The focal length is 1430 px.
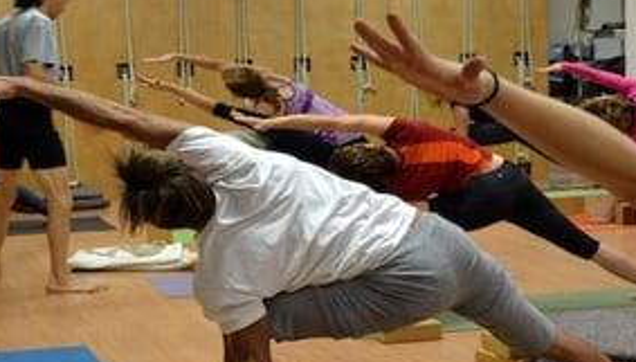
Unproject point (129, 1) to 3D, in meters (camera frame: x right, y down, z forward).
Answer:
(-1.34, -1.27, 10.23)

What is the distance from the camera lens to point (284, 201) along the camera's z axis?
3369 mm

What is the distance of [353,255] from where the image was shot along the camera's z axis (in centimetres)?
347

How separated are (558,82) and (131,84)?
443 cm

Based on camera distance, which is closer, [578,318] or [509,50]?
[578,318]

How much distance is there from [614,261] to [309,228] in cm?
244

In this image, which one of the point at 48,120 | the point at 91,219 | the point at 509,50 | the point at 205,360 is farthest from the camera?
the point at 509,50

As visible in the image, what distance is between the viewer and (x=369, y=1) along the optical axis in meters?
10.7

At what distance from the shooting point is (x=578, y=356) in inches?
149

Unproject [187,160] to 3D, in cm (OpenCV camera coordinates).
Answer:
(-30, -5, 331)

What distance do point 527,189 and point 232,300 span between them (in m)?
2.03

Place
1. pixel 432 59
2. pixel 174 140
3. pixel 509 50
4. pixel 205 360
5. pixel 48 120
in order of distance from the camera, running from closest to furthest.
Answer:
pixel 432 59 < pixel 174 140 < pixel 205 360 < pixel 48 120 < pixel 509 50

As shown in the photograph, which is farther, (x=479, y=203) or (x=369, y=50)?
(x=479, y=203)

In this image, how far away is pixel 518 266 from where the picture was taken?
6.90 meters

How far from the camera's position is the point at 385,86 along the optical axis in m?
10.8

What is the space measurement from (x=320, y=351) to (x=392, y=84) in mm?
5846

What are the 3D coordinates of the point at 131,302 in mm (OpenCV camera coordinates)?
(-807, 525, 6172)

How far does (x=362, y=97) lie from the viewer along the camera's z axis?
1074 centimetres

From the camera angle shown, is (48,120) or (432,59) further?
(48,120)

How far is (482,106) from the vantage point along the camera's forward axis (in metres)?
1.89

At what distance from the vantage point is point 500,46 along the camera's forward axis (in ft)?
36.2

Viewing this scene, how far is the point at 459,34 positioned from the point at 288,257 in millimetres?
7737

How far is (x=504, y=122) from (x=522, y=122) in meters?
0.09
